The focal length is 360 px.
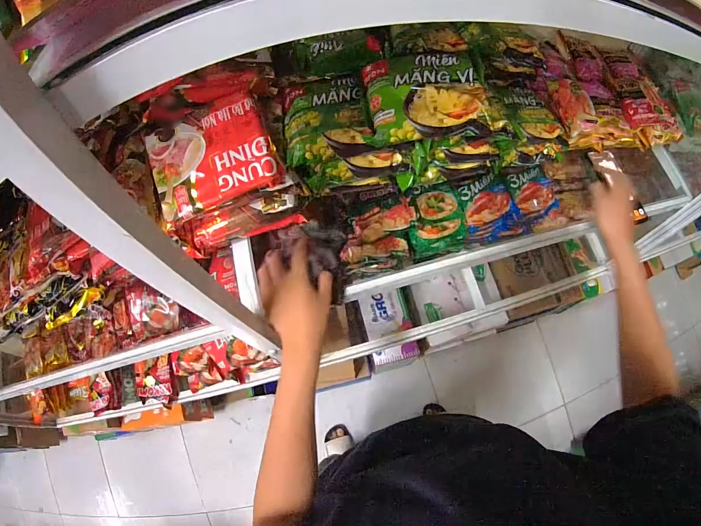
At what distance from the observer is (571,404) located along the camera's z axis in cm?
113.3

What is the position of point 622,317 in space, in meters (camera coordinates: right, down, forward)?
(0.318, 0.058, 0.326)

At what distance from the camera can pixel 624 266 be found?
0.337 metres

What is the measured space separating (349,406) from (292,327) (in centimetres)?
104.1

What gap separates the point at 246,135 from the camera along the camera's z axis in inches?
14.07

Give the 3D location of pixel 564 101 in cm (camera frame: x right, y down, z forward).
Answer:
(32.0, -25.9, 43.5)

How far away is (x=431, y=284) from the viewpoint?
996 millimetres

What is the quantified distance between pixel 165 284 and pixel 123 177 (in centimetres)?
22.4

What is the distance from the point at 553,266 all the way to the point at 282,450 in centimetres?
99.0

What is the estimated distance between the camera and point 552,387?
1.153 metres

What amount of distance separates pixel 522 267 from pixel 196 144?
0.948 metres

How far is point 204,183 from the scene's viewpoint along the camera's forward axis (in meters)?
0.362

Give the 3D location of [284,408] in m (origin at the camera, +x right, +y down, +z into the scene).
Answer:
(-0.075, 0.157, 0.361)

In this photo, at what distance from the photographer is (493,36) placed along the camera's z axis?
14.86 inches

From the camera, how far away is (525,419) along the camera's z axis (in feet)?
3.742

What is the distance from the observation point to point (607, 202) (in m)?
0.366
